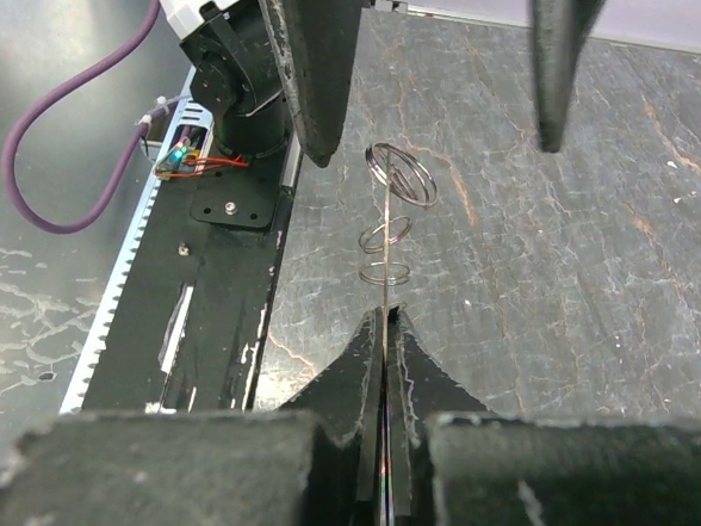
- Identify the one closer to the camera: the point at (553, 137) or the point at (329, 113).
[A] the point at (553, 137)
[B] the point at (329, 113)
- [A] the point at (553, 137)
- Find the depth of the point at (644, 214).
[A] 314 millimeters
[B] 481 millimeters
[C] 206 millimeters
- [B] 481 millimeters
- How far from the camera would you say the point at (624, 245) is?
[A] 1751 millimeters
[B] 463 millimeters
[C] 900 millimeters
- [B] 463 millimeters
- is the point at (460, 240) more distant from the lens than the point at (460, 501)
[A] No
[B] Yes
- [B] Yes
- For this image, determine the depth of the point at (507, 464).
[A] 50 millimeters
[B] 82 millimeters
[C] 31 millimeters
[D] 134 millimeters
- [C] 31 millimeters
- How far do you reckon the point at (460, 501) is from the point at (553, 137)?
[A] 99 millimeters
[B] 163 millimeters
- [A] 99 millimeters
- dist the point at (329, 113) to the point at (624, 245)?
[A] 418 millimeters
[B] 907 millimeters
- [A] 418 millimeters
